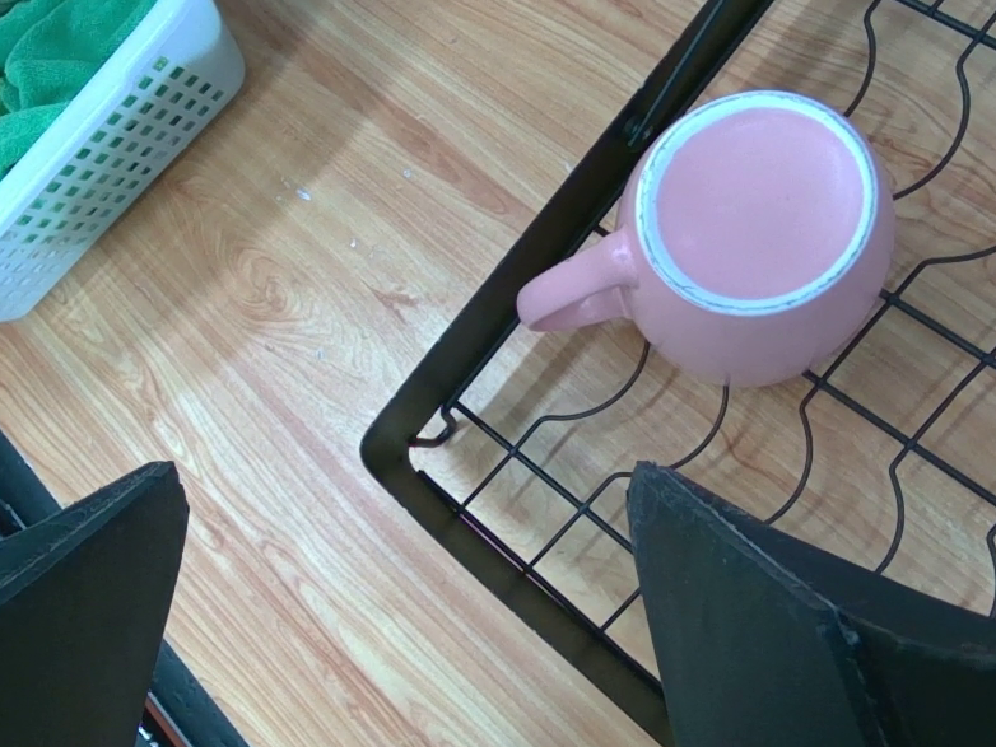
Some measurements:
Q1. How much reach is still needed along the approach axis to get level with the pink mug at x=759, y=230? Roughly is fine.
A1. about 0.08 metres

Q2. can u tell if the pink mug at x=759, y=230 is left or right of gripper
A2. right

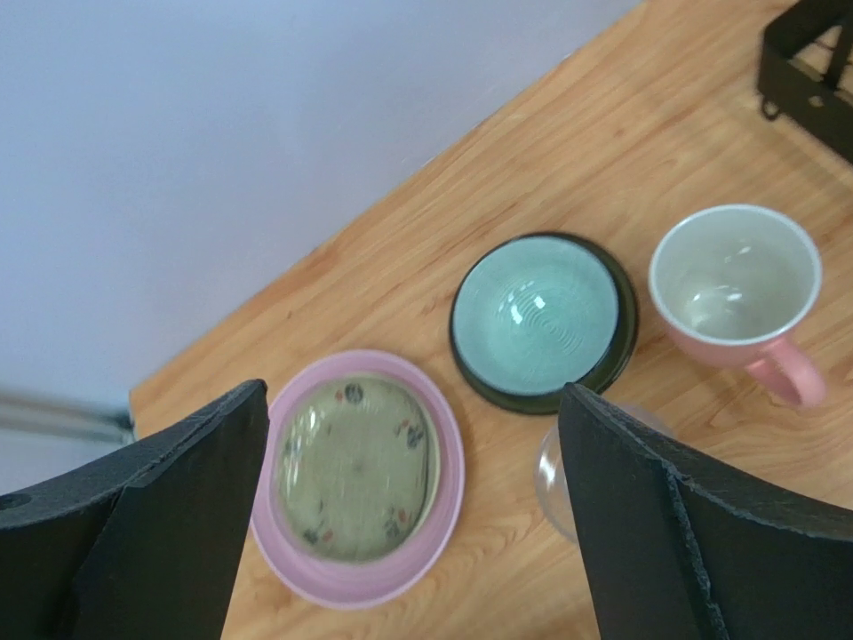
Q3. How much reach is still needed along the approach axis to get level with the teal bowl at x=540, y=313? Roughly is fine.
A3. about 0.20 metres

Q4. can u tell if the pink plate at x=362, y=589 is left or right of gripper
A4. left

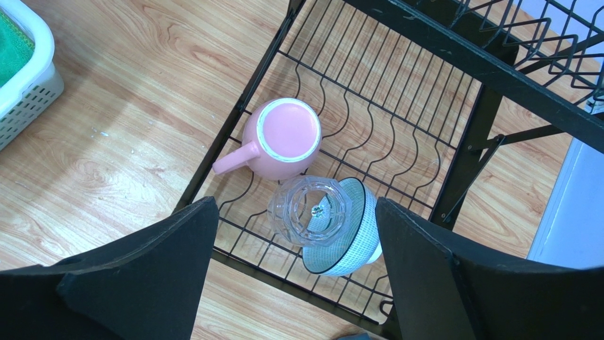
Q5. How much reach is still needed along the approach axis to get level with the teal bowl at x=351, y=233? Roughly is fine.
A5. about 0.05 metres

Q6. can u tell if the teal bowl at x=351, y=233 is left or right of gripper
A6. right

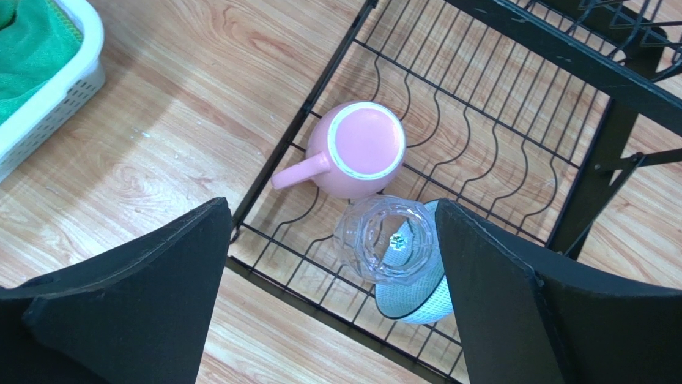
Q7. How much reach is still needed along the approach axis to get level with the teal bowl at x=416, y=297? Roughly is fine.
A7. about 0.03 metres

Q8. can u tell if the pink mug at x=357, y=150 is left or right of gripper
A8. right

